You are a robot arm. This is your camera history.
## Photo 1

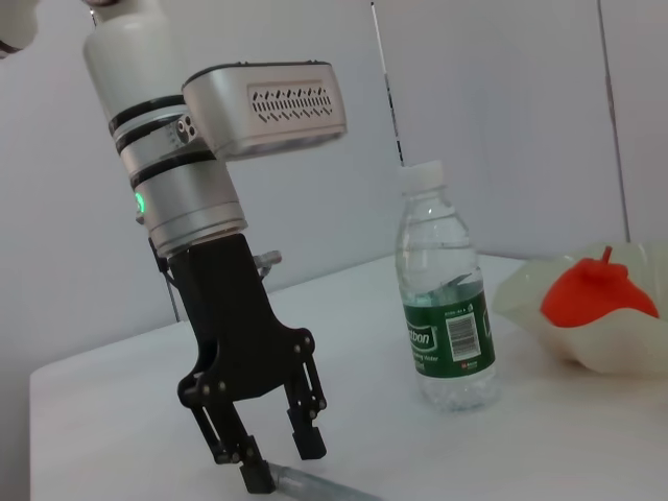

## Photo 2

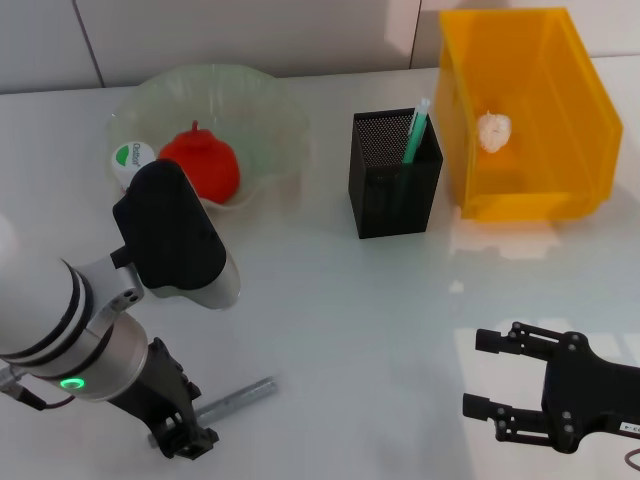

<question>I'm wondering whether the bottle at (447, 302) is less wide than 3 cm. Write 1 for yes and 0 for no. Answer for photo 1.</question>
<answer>0</answer>
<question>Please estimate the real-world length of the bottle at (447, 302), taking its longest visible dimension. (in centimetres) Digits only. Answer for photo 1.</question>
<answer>17.3</answer>
